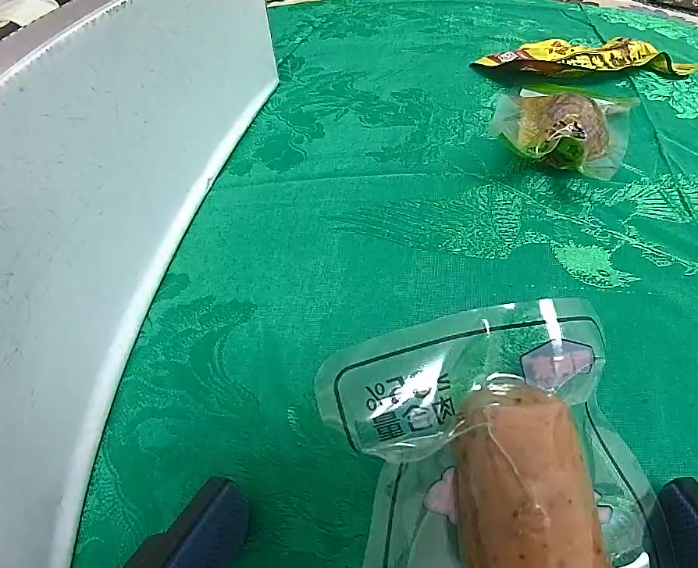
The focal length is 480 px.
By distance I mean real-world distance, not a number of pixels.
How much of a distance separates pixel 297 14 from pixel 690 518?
48.8 cm

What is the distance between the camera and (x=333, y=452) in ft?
0.391

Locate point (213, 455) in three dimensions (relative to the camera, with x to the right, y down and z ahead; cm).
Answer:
(-3.9, 4.6, 12.4)

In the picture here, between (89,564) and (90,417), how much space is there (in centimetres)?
4.4

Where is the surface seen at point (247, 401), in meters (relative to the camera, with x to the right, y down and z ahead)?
(-0.030, 0.033, 0.134)

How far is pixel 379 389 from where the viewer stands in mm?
107

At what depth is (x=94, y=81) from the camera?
132 mm

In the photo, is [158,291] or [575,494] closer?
[575,494]

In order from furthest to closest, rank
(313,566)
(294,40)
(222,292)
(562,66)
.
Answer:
(294,40), (562,66), (222,292), (313,566)

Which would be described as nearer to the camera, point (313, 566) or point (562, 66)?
point (313, 566)

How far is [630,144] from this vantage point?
0.649 feet

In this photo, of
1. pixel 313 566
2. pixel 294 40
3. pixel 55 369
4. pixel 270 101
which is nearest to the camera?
pixel 313 566

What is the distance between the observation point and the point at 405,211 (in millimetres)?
181

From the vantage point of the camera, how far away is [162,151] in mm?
178

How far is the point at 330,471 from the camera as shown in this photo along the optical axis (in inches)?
4.57

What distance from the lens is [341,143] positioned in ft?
0.736

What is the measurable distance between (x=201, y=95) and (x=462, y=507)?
0.198 meters

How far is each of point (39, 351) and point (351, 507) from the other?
96 mm

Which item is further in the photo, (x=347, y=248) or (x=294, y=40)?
(x=294, y=40)

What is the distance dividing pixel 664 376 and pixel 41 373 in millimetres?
177

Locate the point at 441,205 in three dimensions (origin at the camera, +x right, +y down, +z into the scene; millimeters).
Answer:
(34, -30, 181)

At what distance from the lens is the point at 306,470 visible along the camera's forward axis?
0.384 ft

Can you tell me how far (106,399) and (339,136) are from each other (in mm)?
157
